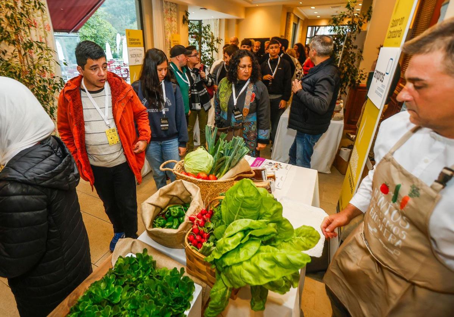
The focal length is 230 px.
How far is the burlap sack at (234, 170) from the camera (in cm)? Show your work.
Endpoints: (217, 180), (244, 157)
True span ≈ 21.1 cm
Span in the image = √((244 − 217)² + (180 − 157)²) = 35 px
Depth = focal length × true span ÷ span in the image = 230 × 21.1 ÷ 35 = 138.7 cm
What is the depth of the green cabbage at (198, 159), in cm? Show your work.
Endpoints: (183, 161), (214, 161)
True span ≈ 18.1 cm
Span in the image = 214 − 183 = 31 px
Depth = focal length × true span ÷ span in the image = 230 × 18.1 ÷ 31 = 134.3 cm
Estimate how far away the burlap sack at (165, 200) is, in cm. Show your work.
Endpoints: (176, 180), (176, 248)
True span ≈ 33.0 cm
Span in the image = 248 − 180 = 68 px
Depth = focal length × true span ÷ span in the image = 230 × 33.0 ÷ 68 = 111.6 cm
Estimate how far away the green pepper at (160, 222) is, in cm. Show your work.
Endpoints: (152, 222), (166, 222)
True span ≈ 6.5 cm
Span in the image = 166 − 152 = 14 px
Depth = focal length × true span ÷ span in the image = 230 × 6.5 ÷ 14 = 106.8 cm
